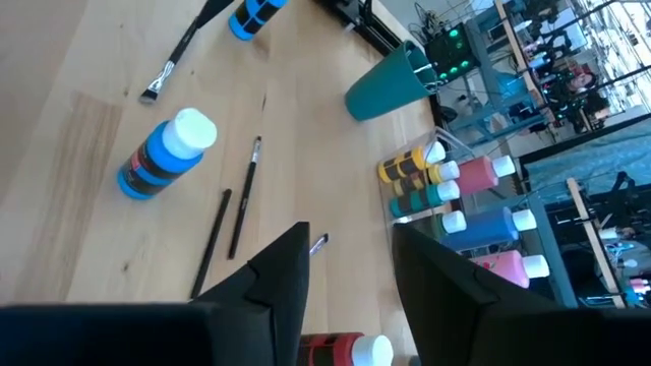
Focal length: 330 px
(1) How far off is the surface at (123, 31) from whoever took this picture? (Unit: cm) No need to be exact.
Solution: It's 30 cm away.
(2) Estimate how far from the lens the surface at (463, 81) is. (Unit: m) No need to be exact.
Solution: Estimated at 3.80 m.
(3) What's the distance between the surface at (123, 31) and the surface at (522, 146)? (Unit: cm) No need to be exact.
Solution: 427 cm
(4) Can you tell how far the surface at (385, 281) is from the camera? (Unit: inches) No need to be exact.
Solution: Roughly 18 in from the viewpoint.
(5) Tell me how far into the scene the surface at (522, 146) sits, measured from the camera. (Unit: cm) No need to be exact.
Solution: It's 378 cm away.
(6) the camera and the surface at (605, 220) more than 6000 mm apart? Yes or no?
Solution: no
